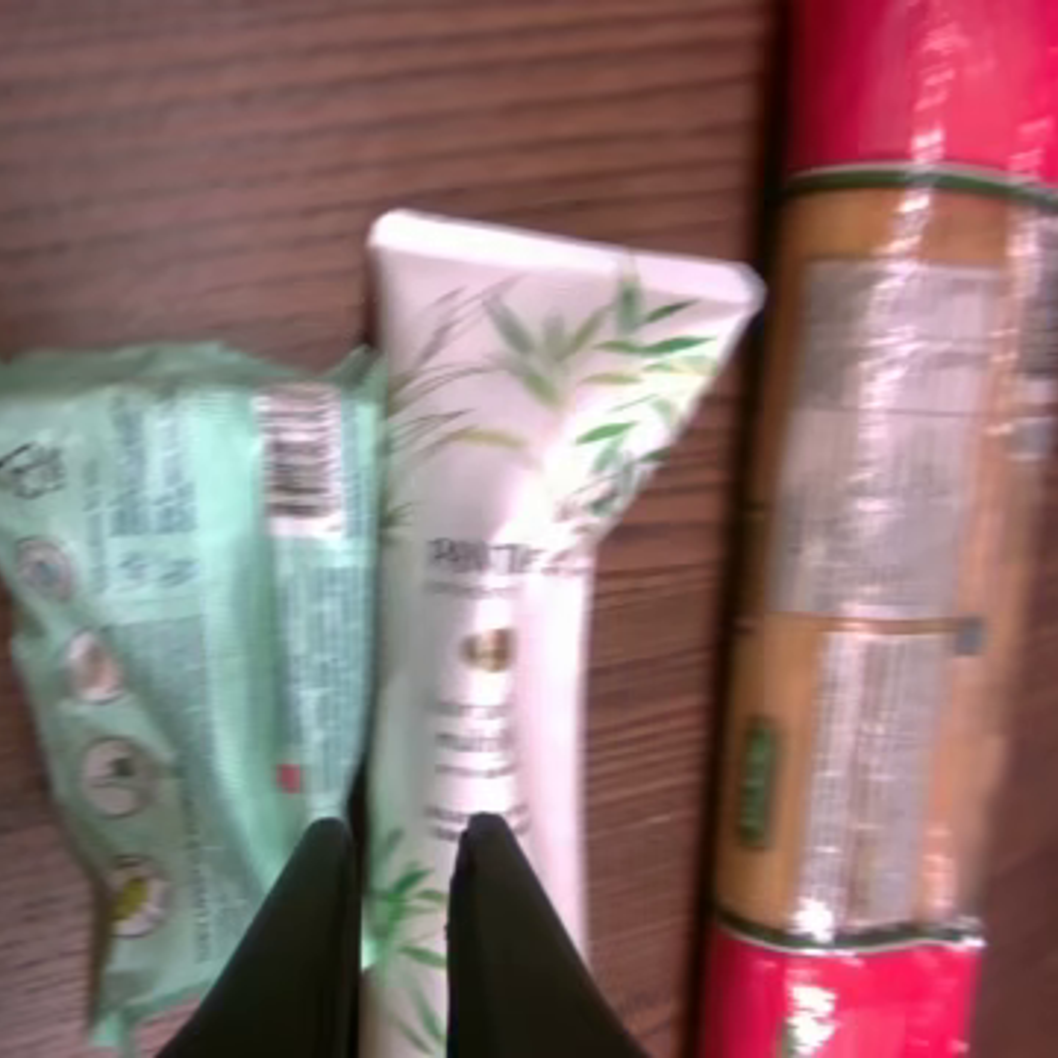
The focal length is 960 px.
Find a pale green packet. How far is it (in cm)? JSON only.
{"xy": [163, 465], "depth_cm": 16.2}
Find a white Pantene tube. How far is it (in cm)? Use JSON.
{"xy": [553, 339], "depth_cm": 18.3}
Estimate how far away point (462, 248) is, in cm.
19.5
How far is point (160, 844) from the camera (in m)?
0.172
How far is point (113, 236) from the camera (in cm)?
18.0
